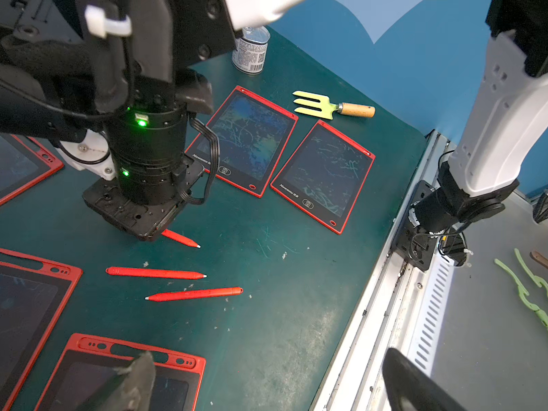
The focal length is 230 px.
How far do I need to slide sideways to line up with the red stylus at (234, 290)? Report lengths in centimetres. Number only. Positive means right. -4.3
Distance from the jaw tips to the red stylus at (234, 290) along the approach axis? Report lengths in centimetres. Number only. 16.8
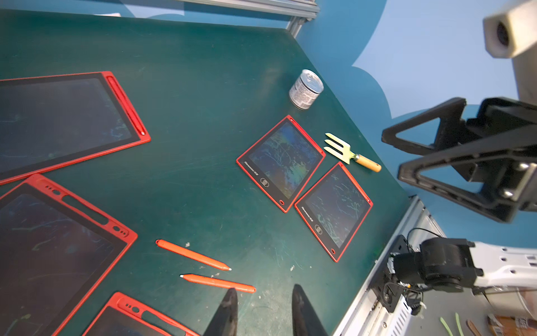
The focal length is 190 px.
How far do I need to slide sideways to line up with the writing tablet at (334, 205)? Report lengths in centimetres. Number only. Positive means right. 16.5
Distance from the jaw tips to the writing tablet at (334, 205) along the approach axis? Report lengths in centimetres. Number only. 31.2
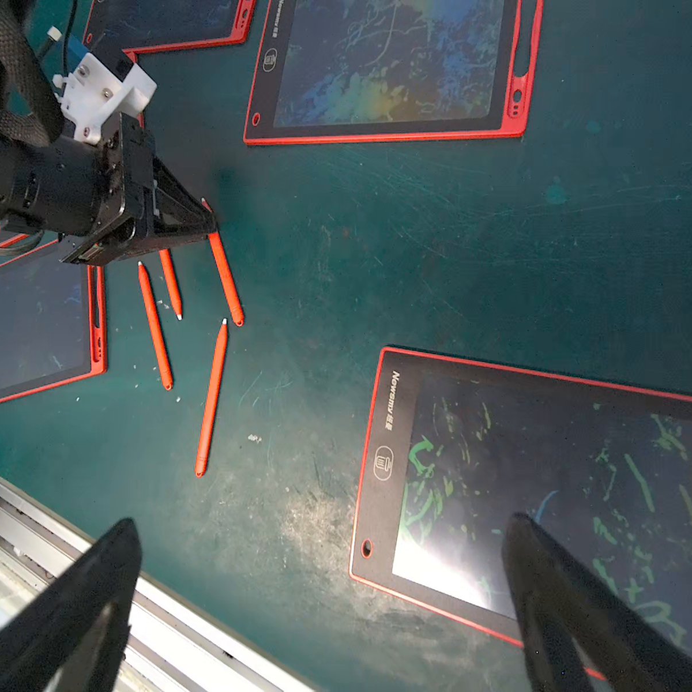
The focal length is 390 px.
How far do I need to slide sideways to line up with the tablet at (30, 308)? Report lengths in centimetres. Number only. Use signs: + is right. -30.3
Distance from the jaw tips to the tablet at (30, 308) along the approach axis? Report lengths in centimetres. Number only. 30.8
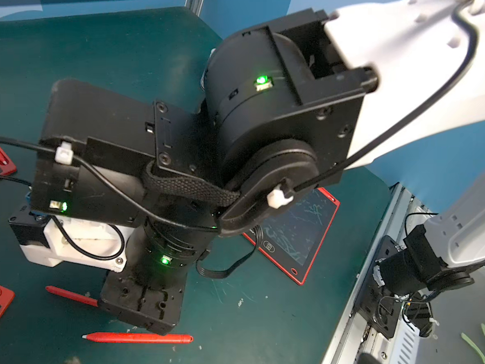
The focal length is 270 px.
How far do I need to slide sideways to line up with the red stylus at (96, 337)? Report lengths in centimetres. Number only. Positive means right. -12.4
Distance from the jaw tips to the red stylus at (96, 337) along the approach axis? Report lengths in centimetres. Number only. 13.2
